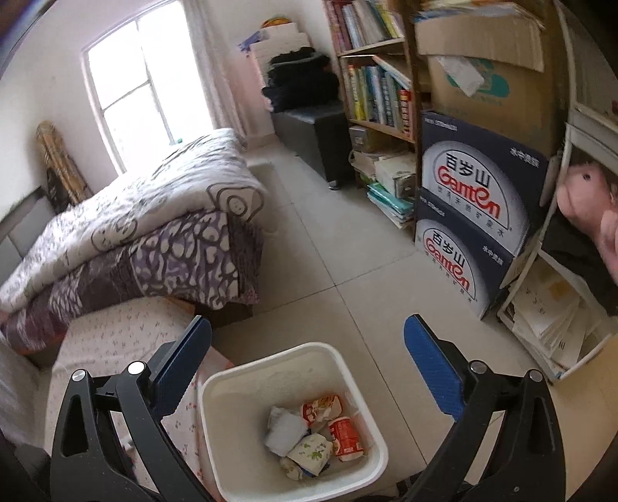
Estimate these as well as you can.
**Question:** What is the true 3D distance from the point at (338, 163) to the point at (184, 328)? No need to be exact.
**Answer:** 97 centimetres

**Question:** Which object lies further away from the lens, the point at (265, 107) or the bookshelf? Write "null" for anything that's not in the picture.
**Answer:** the point at (265, 107)

